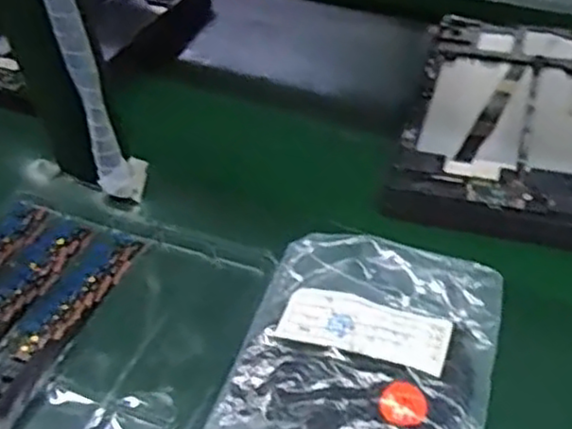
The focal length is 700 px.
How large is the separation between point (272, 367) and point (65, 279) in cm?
16.3

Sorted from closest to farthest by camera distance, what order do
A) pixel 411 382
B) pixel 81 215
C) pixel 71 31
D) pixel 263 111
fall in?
pixel 411 382 → pixel 71 31 → pixel 81 215 → pixel 263 111

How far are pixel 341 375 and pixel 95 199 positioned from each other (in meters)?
0.25

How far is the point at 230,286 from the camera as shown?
0.46 m

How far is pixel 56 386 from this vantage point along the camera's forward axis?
411 millimetres

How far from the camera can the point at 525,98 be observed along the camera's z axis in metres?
0.56

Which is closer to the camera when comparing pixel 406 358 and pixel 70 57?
pixel 406 358

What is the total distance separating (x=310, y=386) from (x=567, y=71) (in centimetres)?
35.6

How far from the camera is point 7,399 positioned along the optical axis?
41.0 centimetres

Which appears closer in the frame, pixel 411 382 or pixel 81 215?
pixel 411 382

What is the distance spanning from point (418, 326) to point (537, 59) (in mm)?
303

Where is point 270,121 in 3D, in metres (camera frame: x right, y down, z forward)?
(-0.013, -0.080, 0.613)

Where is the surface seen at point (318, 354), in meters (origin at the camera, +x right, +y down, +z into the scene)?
(0.019, 0.081, 0.400)

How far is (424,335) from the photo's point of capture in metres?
0.40

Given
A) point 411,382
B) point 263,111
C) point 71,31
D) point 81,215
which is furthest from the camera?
point 263,111

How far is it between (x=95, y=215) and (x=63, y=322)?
100mm

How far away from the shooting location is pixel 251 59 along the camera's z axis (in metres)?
0.76

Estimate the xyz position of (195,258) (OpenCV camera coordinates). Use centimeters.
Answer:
(-6.2, 3.0, 48.3)

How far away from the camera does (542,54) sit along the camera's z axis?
0.60 meters

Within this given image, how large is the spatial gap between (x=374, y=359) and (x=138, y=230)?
210mm

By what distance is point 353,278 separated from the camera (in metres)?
0.44

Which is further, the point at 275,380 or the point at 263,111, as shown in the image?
the point at 263,111

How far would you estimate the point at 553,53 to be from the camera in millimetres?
601
